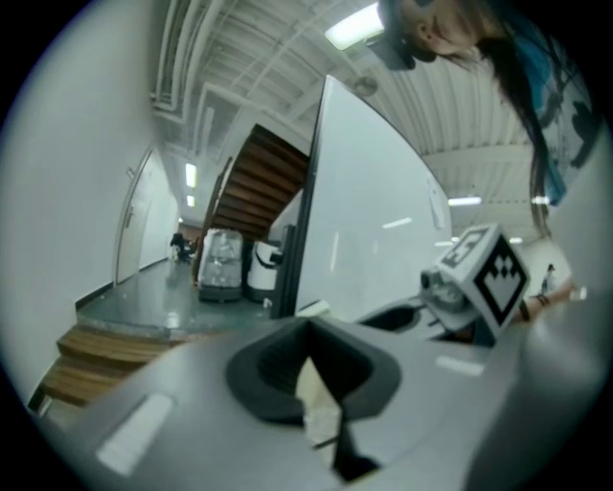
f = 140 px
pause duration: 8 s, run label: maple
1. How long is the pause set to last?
The pause is set to last 8 seconds.
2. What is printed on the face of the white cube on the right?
A black and white square marker pattern
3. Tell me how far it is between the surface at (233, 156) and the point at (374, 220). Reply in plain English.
Just about 285 centimetres.
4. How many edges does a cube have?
Twelve edges
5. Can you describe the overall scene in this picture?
This is a wide fisheye view of an indoor space with white walls, exposed ceiling beams and pipes, and a shiny green floor. A large white panel stands in the middle with a brown staircase behind it, and a person leans in from the upper right. A grey surface with a dark gripper-like part fills the foreground.
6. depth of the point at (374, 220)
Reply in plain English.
Estimated at 35 centimetres.
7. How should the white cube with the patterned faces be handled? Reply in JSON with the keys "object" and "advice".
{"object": "white cube with patterned faces", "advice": "Hold it gently by its edges and avoid covering or scratching the printed patterns."}
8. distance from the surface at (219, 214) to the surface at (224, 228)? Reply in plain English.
42 centimetres or so.
